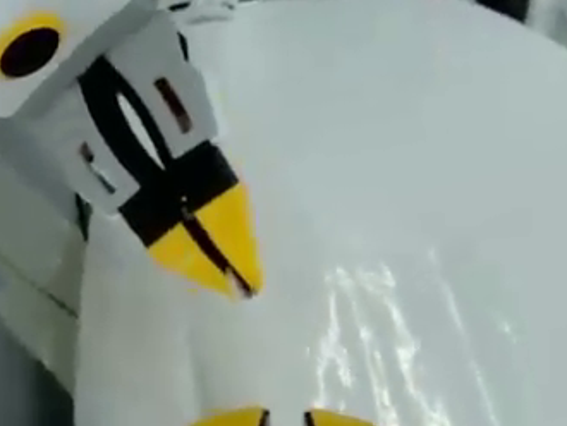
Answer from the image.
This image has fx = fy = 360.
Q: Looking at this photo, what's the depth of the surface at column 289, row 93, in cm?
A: 45.1
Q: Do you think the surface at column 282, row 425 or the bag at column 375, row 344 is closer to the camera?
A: surface at column 282, row 425
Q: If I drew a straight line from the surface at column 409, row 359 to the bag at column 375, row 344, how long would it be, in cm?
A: 2.4
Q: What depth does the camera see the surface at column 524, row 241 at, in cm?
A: 26.4
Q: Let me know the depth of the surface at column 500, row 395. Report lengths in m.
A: 0.176
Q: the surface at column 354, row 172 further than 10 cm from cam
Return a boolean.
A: true
